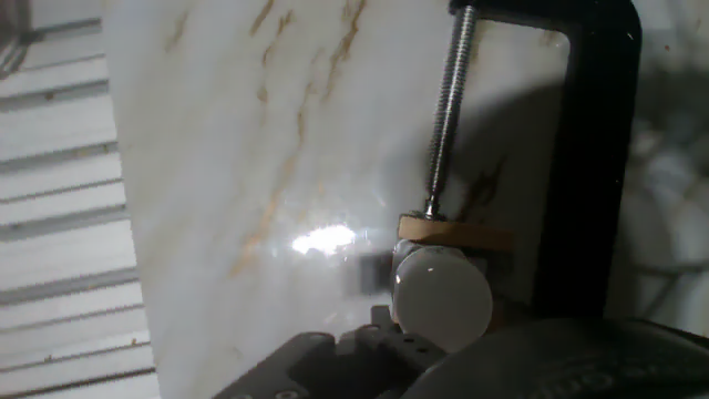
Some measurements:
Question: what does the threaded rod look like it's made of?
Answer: It looks like shiny silver metal.

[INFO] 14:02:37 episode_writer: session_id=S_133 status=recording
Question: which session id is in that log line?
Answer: The session id is S_133.

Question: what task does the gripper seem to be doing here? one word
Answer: Grasping

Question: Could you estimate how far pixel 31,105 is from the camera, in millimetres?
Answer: 361 millimeters

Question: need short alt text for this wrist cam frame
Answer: A gripper reaches toward a round white object beside a black C-shaped tool on a marble-patterned surface.

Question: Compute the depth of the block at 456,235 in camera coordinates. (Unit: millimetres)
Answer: 328 millimeters

